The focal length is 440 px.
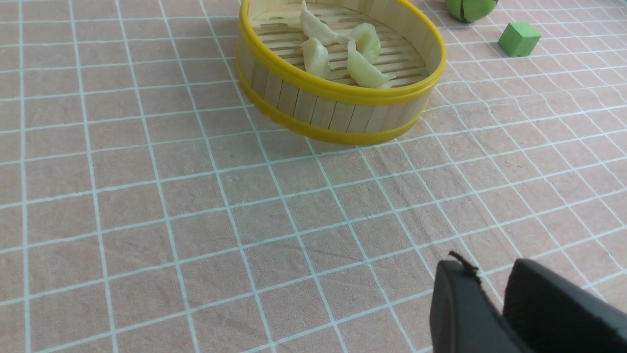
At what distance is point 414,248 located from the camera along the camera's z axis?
40.4 cm

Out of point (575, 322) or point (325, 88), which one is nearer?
point (575, 322)

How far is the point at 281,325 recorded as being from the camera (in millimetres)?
327

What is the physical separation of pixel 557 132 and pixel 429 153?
0.218 meters

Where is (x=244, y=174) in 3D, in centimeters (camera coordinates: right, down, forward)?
(-6.8, -0.7, 41.1)

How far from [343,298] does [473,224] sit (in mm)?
170

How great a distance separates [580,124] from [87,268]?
2.069 feet

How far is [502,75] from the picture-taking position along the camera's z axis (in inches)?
26.02

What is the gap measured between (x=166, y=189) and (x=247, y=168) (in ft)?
0.250

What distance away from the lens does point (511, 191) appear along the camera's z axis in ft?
1.605

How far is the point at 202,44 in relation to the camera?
0.519 metres

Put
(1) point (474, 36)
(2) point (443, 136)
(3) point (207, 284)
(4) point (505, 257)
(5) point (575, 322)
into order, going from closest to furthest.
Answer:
1. (5) point (575, 322)
2. (3) point (207, 284)
3. (4) point (505, 257)
4. (2) point (443, 136)
5. (1) point (474, 36)

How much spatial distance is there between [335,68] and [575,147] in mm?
341

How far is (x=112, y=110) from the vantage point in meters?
0.422

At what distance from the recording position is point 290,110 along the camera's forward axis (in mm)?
432

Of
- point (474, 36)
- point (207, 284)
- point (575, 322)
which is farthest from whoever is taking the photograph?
point (474, 36)

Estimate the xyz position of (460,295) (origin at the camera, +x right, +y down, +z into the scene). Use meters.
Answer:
(0.031, 0.025, 0.097)

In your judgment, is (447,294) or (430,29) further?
(430,29)

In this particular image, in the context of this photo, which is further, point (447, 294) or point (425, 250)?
point (425, 250)

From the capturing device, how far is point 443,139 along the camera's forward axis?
0.522 m

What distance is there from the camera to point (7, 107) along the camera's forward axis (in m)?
0.396

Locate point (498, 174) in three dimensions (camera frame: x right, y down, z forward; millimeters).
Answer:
(207, -8, 504)

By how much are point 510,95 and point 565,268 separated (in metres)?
0.286
